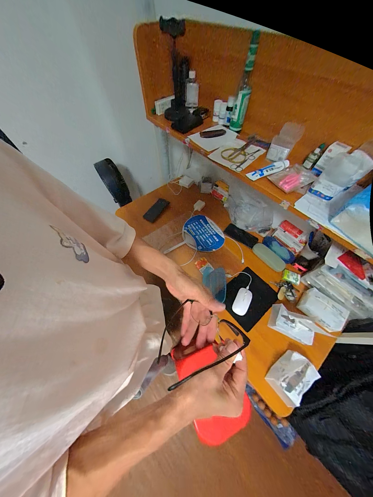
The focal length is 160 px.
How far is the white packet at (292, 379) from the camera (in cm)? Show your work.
Edge pixels: (277, 394), (310, 361)
Actual span ~ 15.0 cm
Span in the image = sqrt((310 - 277)**2 + (394 - 361)**2) = 47 px
Distance from the camera = focal length * actual span / span in the image = 160 * 15.0 / 47 = 51.1 cm
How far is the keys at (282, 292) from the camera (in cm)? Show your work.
Edge pixels: (270, 282), (295, 299)
Actual span ~ 13.0 cm
Span in the image = sqrt((295 - 270)**2 + (299 - 282)**2) = 30 px
Distance from the camera = focal length * actual span / span in the image = 160 * 13.0 / 30 = 69.3 cm
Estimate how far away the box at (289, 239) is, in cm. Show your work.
Edge pixels: (278, 226), (303, 247)
Actual span ~ 15.5 cm
Span in the image = sqrt((303 - 278)**2 + (247 - 226)**2) = 33 px
Distance from the camera = focal length * actual span / span in the image = 160 * 15.5 / 33 = 75.2 cm
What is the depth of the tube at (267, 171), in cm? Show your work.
Edge pixels: (247, 178), (289, 162)
Actual span ~ 13.8 cm
Span in the image = sqrt((289 - 247)**2 + (178 - 162)**2) = 45 px
Distance from the camera = focal length * actual span / span in the image = 160 * 13.8 / 45 = 49.1 cm
